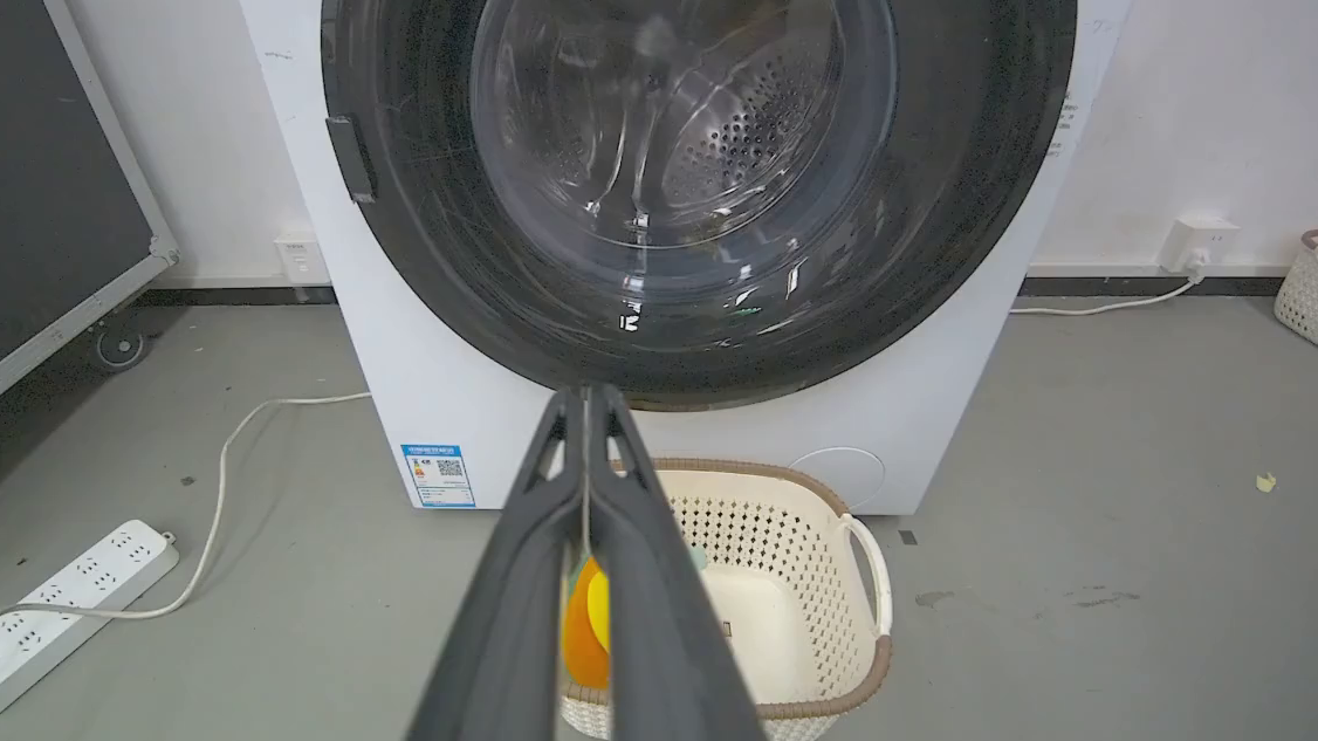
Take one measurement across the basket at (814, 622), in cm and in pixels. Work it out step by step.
True size: about 23.7 cm
Edge pixels: (748, 463), (851, 709)
Apparent size = sqrt((851 - 748)^2 + (709 - 463)^2) = 267 px
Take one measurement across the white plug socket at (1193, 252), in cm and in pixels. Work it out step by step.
True size: about 10.4 cm
Edge pixels: (1184, 273), (1212, 216)
Apparent size = sqrt((1212 - 1184)^2 + (273 - 216)^2) = 64 px
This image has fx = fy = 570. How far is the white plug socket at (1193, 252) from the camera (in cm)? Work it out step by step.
Depth = focal length * true size / apparent size = 570 * 10.4 / 64 = 92.6 cm
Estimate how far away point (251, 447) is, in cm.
88.2
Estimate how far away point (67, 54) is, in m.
0.873
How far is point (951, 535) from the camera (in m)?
0.682
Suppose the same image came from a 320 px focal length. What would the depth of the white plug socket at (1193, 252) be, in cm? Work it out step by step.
Depth = focal length * true size / apparent size = 320 * 10.4 / 64 = 52.0 cm
